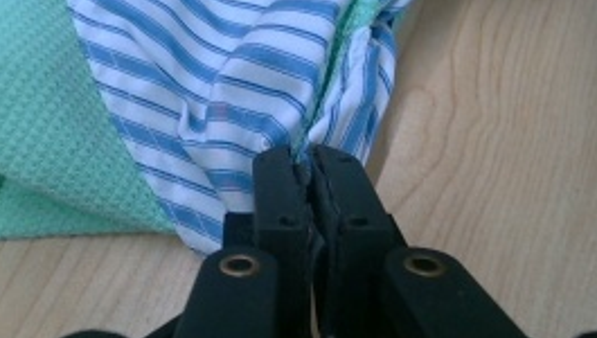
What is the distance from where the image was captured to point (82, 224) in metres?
0.13

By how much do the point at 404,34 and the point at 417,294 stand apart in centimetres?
10.5

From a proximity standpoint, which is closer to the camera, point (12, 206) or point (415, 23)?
point (12, 206)

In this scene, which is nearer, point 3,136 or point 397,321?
point 397,321

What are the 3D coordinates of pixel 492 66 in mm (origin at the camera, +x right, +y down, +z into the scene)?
(56, -30, 147)

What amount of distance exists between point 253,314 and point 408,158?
0.09 metres

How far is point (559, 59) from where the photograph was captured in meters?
0.15

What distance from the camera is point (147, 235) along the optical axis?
0.13 metres

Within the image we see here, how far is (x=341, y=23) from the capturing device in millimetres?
121

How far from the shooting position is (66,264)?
0.13 m

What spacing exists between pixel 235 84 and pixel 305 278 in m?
0.05

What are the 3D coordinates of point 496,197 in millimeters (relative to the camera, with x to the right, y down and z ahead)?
(51, 7, 133)

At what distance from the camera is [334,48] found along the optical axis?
11.8 cm

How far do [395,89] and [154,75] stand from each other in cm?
6.9

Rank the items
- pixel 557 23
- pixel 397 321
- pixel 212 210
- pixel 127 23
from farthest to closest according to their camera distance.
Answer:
pixel 557 23 → pixel 127 23 → pixel 212 210 → pixel 397 321

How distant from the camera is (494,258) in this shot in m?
0.13

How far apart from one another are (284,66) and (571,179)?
0.267ft

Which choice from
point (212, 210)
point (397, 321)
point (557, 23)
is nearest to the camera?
point (397, 321)

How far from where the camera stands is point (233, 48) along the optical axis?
5.25 inches

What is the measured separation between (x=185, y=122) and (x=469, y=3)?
0.10 metres

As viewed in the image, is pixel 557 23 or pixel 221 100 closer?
pixel 221 100

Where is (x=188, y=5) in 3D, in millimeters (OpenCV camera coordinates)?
(-31, -45, 132)

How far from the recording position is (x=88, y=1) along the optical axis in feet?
0.42
